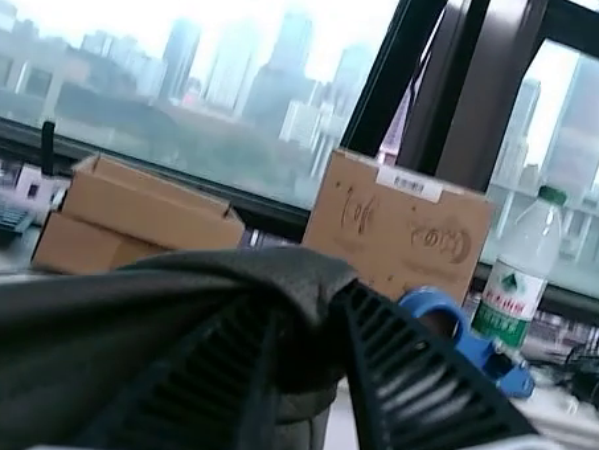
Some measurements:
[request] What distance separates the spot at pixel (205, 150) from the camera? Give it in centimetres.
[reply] 81.6 cm.
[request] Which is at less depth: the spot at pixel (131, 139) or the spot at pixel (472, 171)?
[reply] The spot at pixel (472, 171).
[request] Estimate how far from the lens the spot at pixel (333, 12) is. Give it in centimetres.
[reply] 78.0 cm.
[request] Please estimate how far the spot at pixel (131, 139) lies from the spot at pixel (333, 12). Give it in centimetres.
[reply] 31.6 cm.
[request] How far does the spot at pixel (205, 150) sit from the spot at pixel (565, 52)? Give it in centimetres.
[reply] 52.4 cm.
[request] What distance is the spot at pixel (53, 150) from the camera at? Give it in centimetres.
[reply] 71.9 cm.
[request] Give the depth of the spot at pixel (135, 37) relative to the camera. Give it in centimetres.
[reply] 77.7 cm.
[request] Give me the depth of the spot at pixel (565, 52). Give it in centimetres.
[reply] 81.8 cm.
